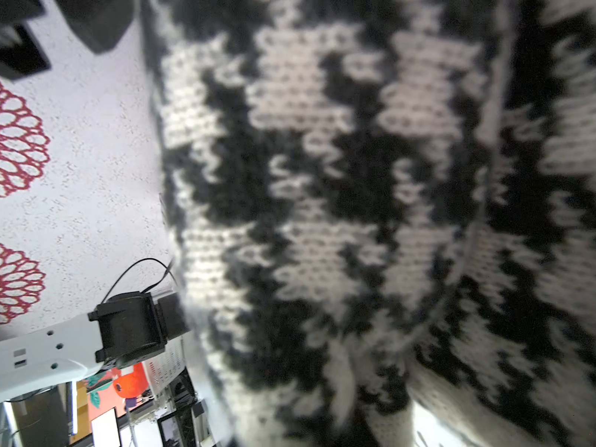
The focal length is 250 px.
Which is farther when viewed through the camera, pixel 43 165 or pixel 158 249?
pixel 158 249

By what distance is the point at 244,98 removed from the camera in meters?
0.045

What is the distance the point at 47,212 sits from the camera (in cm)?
51.4

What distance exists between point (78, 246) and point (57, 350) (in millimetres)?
396

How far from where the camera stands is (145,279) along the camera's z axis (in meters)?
0.713

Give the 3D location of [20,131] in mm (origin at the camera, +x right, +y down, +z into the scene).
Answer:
(-476, -148, 437)

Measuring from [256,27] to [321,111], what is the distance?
0.017 metres

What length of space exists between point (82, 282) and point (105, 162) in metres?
0.296

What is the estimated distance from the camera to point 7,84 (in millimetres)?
404

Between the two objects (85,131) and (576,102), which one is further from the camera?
(85,131)

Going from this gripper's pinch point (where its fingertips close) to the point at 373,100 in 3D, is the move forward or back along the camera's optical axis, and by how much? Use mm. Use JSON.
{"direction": "back", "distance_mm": 50}

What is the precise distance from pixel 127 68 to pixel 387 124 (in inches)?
23.73

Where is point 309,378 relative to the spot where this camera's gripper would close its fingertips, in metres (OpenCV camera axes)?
(0.000, -0.019, -0.043)

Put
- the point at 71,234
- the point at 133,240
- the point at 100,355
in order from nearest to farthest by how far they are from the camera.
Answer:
the point at 100,355 < the point at 71,234 < the point at 133,240

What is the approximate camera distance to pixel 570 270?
54 millimetres

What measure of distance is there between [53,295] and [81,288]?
0.050 meters

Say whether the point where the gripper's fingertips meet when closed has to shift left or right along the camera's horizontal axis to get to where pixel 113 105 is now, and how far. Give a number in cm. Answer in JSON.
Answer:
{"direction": "left", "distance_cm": 35.9}

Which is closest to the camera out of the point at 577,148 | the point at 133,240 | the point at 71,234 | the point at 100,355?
the point at 577,148

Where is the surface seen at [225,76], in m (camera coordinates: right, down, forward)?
(-0.013, -0.024, 0.044)

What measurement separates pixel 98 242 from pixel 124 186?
0.479 ft

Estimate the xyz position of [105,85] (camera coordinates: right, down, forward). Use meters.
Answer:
(-0.358, -0.240, 0.469)

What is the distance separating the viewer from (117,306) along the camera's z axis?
32.6 centimetres

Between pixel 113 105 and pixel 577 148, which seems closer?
pixel 577 148

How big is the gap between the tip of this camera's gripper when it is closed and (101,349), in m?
0.318

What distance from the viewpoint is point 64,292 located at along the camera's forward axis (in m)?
0.608

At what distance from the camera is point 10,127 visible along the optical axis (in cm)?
42.9

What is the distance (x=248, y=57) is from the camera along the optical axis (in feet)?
0.142
